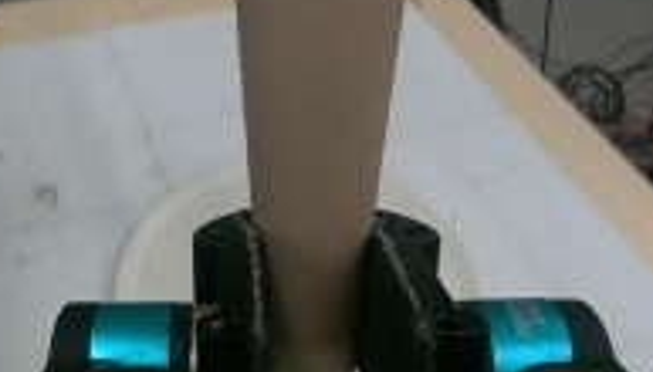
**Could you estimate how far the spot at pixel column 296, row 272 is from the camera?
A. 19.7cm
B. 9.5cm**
B. 9.5cm

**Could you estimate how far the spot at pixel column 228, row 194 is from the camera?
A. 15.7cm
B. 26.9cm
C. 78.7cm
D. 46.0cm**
D. 46.0cm

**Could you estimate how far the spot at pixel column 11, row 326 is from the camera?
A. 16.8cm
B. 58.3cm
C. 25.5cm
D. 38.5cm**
D. 38.5cm

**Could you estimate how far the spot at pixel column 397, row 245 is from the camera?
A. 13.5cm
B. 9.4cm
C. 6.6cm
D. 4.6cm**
B. 9.4cm

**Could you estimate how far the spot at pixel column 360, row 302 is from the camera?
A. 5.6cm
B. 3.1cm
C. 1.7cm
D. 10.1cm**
D. 10.1cm

